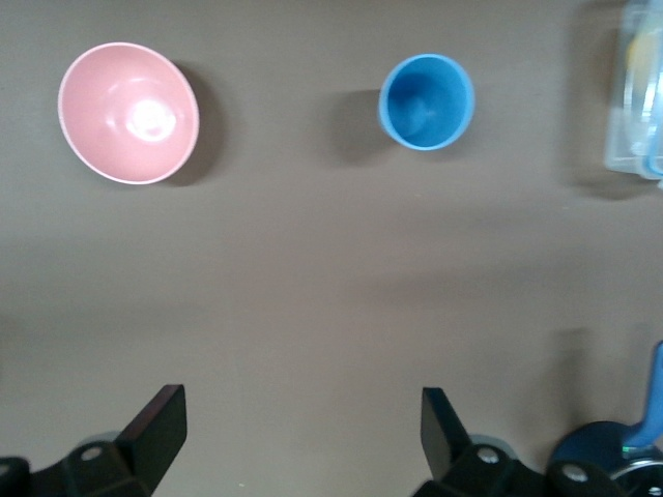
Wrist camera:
<question>teleop here, will the pink bowl fit between the pads at 24 cm open? (Y/N)</question>
<answer>Y.</answer>
<question>Please tell me the depth of the pink bowl as seen from the camera. (Unit: centimetres)</question>
<answer>43.7 cm.</answer>
